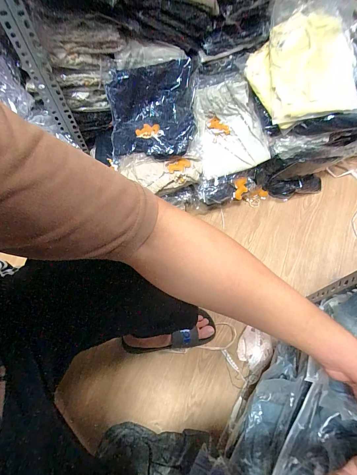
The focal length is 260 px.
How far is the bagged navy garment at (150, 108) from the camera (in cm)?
75.4
